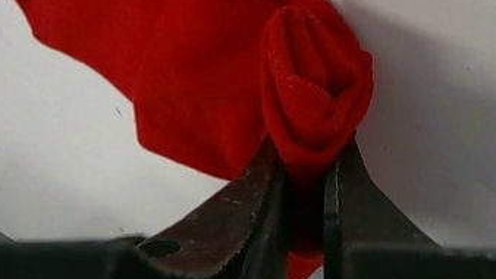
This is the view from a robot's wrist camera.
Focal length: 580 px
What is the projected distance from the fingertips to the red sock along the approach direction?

~5.4cm

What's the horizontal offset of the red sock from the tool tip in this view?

6.0cm left

